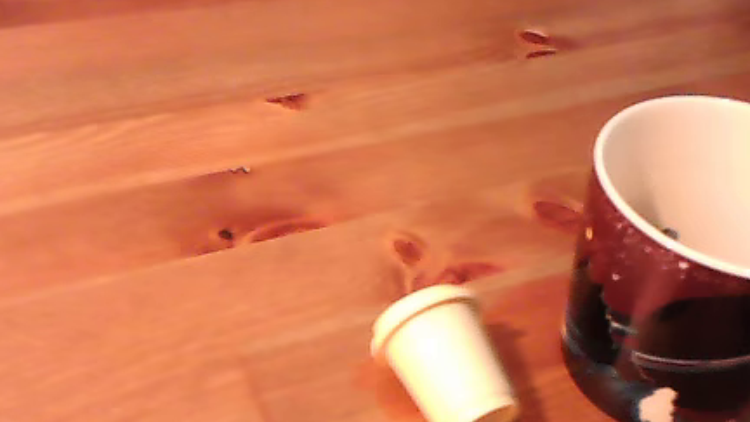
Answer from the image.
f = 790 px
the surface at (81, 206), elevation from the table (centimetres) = 0.0
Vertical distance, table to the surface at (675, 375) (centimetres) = 3.3
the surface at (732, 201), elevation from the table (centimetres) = 4.9
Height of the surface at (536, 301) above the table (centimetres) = 0.0
